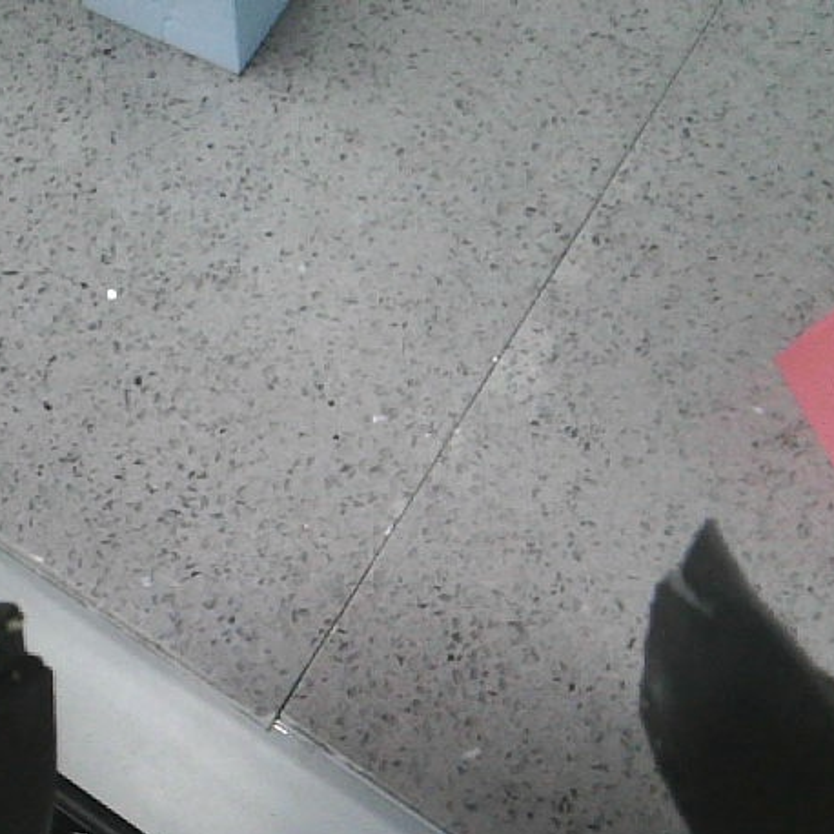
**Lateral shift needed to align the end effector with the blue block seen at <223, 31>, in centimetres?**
Close to 3.4 cm to the left.

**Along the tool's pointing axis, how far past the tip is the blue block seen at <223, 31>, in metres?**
That'd be 0.211 m.

